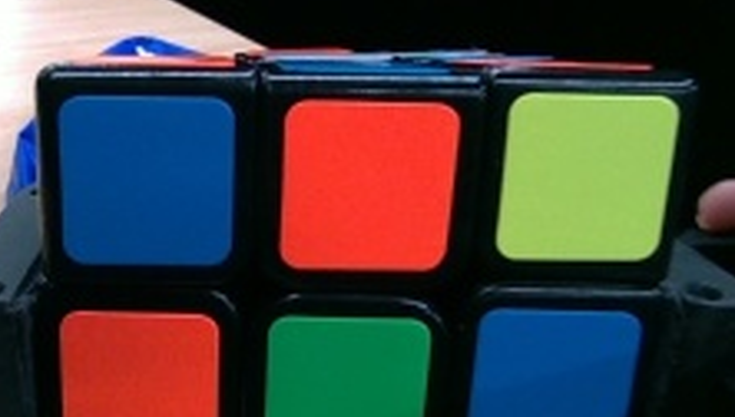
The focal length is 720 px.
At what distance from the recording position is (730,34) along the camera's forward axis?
977mm

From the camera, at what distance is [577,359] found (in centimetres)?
7.8

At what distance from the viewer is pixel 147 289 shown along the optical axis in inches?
2.83

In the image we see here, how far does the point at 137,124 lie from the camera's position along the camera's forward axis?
0.068m

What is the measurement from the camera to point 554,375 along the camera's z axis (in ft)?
0.256

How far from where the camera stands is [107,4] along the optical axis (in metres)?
0.565

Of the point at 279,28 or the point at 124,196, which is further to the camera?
the point at 279,28

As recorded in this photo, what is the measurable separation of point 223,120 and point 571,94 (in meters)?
0.033

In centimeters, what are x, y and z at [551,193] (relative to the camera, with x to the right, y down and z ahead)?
(1.8, -0.1, 7.5)

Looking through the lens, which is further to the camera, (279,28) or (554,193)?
(279,28)

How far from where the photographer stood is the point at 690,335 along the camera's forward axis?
78 millimetres

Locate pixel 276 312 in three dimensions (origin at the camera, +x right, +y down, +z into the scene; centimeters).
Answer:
(-1.0, 1.1, 7.4)

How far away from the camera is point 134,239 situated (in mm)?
71

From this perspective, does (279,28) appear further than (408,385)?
Yes

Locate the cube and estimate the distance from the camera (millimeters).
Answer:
(352,345), 75 millimeters
